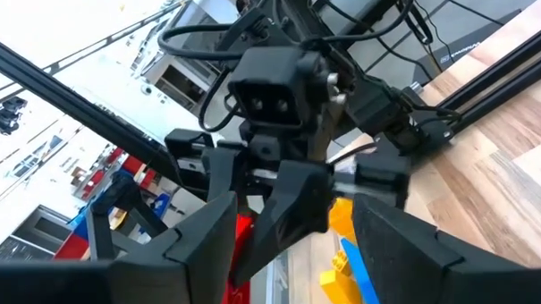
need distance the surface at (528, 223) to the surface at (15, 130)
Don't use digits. Four hundred eighty-two centimetres
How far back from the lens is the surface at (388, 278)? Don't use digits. Eight centimetres
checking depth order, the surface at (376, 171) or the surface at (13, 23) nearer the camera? The surface at (376, 171)
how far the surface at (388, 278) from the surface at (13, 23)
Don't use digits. Four hundred four centimetres
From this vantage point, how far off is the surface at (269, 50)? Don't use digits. Nineteen centimetres
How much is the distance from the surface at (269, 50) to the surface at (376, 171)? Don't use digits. Ten centimetres
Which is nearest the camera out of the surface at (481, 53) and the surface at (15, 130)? The surface at (481, 53)
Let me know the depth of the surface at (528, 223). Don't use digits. Thirty-five centimetres
